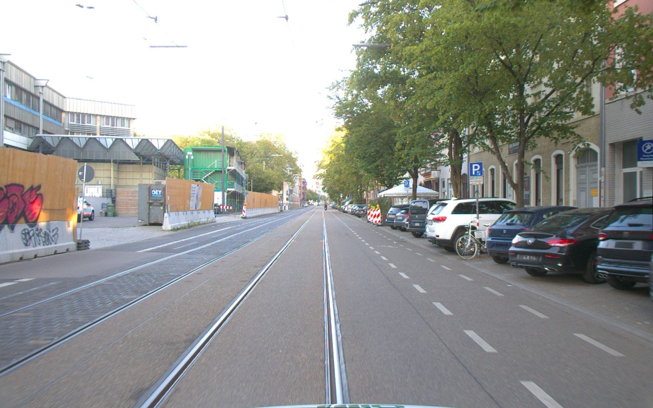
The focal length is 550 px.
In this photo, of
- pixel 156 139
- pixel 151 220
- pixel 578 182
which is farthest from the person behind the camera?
pixel 156 139

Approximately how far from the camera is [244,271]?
1247 centimetres

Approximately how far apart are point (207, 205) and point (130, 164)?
34.6 m

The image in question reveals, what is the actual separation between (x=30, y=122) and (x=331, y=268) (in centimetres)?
6494

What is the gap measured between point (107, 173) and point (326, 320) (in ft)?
227

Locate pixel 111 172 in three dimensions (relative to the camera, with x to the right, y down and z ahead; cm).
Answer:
(-2821, -348, 7013)

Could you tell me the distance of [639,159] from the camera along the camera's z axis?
17640 mm

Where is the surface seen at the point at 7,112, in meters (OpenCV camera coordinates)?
(-34.97, -9.08, 59.16)

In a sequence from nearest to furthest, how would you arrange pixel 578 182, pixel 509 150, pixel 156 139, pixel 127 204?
pixel 578 182 → pixel 509 150 → pixel 127 204 → pixel 156 139

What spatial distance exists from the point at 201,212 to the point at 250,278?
102 feet

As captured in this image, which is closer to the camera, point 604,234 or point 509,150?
point 604,234

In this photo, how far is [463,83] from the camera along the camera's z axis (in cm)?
1653

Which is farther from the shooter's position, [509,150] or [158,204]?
[158,204]

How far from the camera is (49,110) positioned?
242 ft

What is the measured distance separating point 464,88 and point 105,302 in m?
13.0

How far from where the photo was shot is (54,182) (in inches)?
686

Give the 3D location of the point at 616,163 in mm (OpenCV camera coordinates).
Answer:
(10585, -1327, 20403)

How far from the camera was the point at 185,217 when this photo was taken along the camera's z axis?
36.4 metres

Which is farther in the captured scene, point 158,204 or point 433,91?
point 158,204

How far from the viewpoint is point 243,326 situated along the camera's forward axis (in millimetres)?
7009

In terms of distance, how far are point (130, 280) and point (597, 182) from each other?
1830cm

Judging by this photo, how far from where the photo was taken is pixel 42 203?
16863mm

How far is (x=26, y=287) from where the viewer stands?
10.1m
